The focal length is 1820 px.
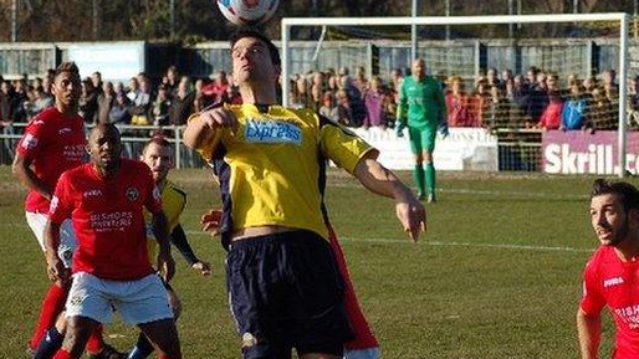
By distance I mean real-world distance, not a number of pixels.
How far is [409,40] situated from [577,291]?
26.3m

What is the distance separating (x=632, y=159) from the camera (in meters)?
29.6

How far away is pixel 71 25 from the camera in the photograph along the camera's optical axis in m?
55.6

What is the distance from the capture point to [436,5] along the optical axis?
62.5 metres

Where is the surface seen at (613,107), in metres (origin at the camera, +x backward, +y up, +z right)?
(-30.20, 1.20, 4.89)

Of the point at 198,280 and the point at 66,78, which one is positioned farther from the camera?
the point at 198,280

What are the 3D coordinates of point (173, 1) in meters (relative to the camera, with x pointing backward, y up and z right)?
(-52.58, 5.14, -4.22)

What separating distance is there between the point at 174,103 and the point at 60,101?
72.5 ft

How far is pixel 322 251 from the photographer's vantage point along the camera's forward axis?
23.9ft

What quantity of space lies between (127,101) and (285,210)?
28.6 m

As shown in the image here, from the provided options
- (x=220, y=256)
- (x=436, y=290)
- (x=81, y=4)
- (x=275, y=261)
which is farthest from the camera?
(x=81, y=4)

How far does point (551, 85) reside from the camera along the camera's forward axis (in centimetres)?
3091

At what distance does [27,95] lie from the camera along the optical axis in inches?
1452

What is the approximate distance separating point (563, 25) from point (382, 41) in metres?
13.9

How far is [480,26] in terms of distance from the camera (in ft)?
174

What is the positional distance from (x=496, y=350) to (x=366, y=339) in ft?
15.1

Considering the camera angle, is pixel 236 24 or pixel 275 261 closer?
pixel 275 261

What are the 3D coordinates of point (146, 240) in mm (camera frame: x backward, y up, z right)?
(-10196, -342, -973)

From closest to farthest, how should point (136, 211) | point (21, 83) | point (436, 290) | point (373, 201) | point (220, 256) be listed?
point (136, 211), point (436, 290), point (220, 256), point (373, 201), point (21, 83)

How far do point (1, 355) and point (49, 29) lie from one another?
43.6 m

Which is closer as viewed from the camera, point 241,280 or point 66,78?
point 241,280

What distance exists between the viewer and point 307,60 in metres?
40.9

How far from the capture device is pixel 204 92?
33674 millimetres
